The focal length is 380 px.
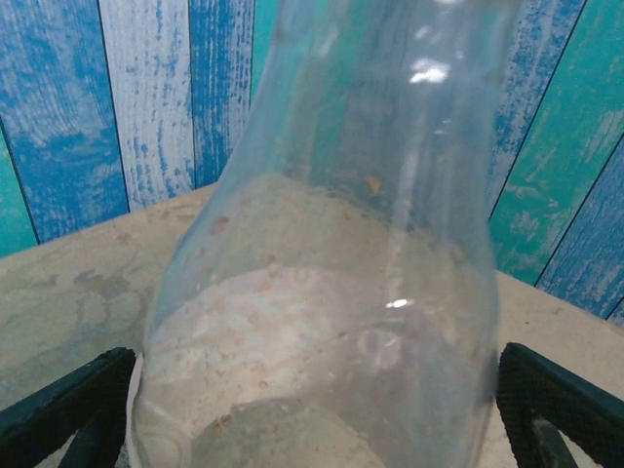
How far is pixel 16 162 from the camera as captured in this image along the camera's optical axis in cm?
32.8

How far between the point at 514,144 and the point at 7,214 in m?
0.520

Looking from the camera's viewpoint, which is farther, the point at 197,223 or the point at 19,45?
the point at 197,223

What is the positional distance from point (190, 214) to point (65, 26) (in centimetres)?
20.5

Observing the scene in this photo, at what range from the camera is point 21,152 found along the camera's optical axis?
1.079ft

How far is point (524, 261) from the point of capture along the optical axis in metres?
0.473

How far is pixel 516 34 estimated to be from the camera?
1.292 feet

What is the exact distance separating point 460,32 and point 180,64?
0.312m

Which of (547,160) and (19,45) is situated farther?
(547,160)

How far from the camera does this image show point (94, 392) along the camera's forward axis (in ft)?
0.248

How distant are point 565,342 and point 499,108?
256 millimetres

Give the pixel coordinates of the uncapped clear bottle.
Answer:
(323, 293)

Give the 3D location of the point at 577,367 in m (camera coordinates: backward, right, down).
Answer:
(-0.323, 0.226, 0.114)

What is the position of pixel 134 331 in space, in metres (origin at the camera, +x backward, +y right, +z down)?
(-0.288, -0.137, 0.074)

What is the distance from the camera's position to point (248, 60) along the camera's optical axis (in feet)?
1.602

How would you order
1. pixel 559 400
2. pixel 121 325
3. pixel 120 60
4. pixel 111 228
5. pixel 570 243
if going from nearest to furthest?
1. pixel 559 400
2. pixel 121 325
3. pixel 120 60
4. pixel 111 228
5. pixel 570 243

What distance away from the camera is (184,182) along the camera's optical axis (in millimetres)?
487

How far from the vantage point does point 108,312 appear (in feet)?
0.981
